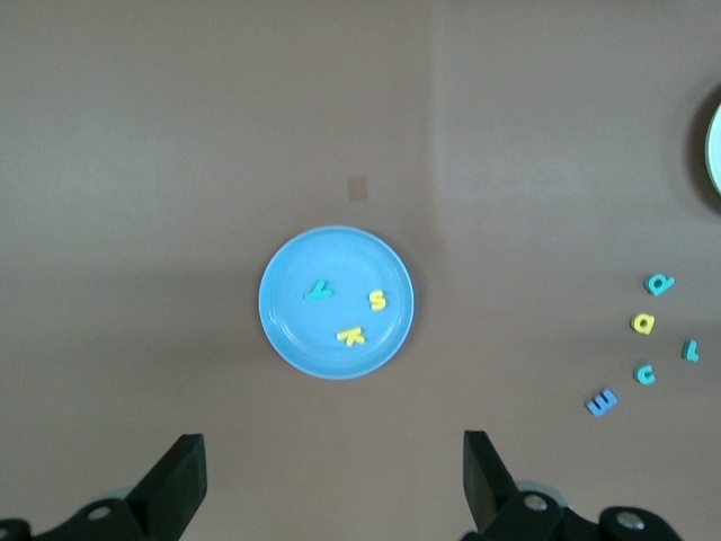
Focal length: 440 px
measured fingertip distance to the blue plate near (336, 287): 16.2 inches
